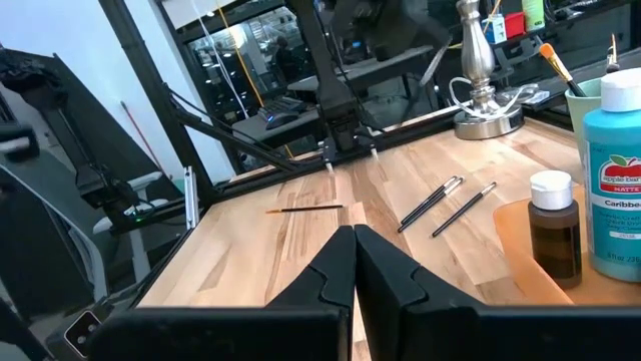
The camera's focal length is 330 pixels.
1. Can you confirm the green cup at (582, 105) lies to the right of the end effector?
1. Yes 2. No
1. Yes
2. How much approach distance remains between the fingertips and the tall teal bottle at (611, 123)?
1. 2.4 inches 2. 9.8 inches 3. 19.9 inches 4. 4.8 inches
4. 4.8 inches
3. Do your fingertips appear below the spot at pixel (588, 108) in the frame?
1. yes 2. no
1. yes
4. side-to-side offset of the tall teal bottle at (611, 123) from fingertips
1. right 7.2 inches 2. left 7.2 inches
1. right 7.2 inches
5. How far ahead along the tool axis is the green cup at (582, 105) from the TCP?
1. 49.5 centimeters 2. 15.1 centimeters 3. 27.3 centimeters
3. 27.3 centimeters
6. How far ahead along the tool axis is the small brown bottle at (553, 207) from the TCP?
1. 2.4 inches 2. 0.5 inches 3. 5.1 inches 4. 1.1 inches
3. 5.1 inches
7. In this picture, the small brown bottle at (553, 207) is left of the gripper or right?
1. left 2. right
2. right
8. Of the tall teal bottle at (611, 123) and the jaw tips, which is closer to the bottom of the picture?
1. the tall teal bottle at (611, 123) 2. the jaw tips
2. the jaw tips
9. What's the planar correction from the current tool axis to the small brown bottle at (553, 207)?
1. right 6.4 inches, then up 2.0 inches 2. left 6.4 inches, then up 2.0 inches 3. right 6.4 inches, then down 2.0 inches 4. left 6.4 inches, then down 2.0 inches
3. right 6.4 inches, then down 2.0 inches
